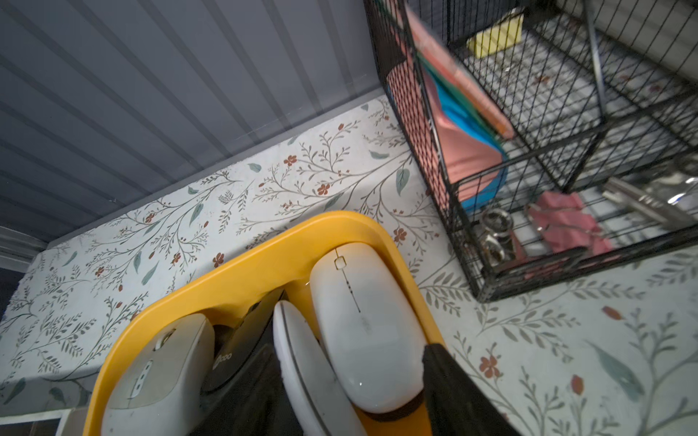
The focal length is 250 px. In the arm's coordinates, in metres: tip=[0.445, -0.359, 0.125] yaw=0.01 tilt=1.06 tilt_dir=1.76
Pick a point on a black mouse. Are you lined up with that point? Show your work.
Black mouse: at (234, 351)
Spot straight below the gripper: (371, 362)
Gap right in the picture ≈ -0.098 m
Gap up in the picture ≈ 0.008 m
Picture right, in the arm's axes = (cos(yaw), sin(yaw)) = (cos(0.01), sin(0.01)) = (1.000, 0.010)
Picture up, in the arm's axes = (-sin(yaw), cos(yaw)) = (-0.010, 1.000)
Move = gap right * picture right + gap up * picture up = -0.098 * (1.000, 0.010) + 0.008 * (-0.010, 1.000) = (-0.098, 0.007) m
Target = tip + move = (0.445, -0.359) + (-0.098, 0.007) = (0.347, -0.352) m
Distance to move = sqrt((-0.098)^2 + 0.007^2) = 0.098 m
Lined up (within 0.02 m)? 0.098 >= 0.02, so no
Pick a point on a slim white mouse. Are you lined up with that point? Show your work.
Slim white mouse: at (302, 362)
Spot straight below the gripper: (371, 362)
Gap right in the picture ≈ -0.033 m
Gap up in the picture ≈ -0.001 m
Picture right, in the arm's axes = (cos(yaw), sin(yaw)) = (cos(0.01), sin(0.01)) = (1.000, 0.010)
Picture up, in the arm's axes = (-sin(yaw), cos(yaw)) = (-0.010, 1.000)
Move = gap right * picture right + gap up * picture up = -0.033 * (1.000, 0.010) + (-0.001) * (-0.010, 1.000) = (-0.033, -0.001) m
Target = tip + move = (0.445, -0.359) + (-0.033, -0.001) = (0.412, -0.360) m
Distance to move = sqrt((-0.033)^2 + (-0.001)^2) = 0.033 m
Lined up (within 0.02 m)? 0.033 >= 0.02, so no
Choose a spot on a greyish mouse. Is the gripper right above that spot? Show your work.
Greyish mouse: at (162, 369)
Spot straight below the gripper: (371, 362)
Gap right in the picture ≈ -0.150 m
Gap up in the picture ≈ -0.001 m
Picture right, in the arm's axes = (cos(yaw), sin(yaw)) = (cos(0.01), sin(0.01)) = (1.000, 0.010)
Picture up, in the arm's axes = (-sin(yaw), cos(yaw)) = (-0.010, 1.000)
Move = gap right * picture right + gap up * picture up = -0.150 * (1.000, 0.010) + (-0.001) * (-0.010, 1.000) = (-0.150, -0.003) m
Target = tip + move = (0.445, -0.359) + (-0.150, -0.003) = (0.295, -0.362) m
Distance to move = sqrt((-0.150)^2 + (-0.003)^2) = 0.150 m
Lined up (within 0.02 m)? 0.150 >= 0.02, so no
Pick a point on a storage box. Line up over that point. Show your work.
Storage box: at (241, 272)
Spot straight below the gripper: (371, 362)
Gap right in the picture ≈ -0.105 m
Gap up in the picture ≈ 0.062 m
Picture right, in the arm's axes = (cos(yaw), sin(yaw)) = (cos(0.01), sin(0.01)) = (1.000, 0.010)
Picture up, in the arm's axes = (-sin(yaw), cos(yaw)) = (-0.010, 1.000)
Move = gap right * picture right + gap up * picture up = -0.105 * (1.000, 0.010) + 0.062 * (-0.010, 1.000) = (-0.106, 0.061) m
Target = tip + move = (0.445, -0.359) + (-0.106, 0.061) = (0.339, -0.298) m
Distance to move = sqrt((-0.106)^2 + 0.061^2) = 0.122 m
Already lined up (within 0.02 m)? 0.122 >= 0.02, so no
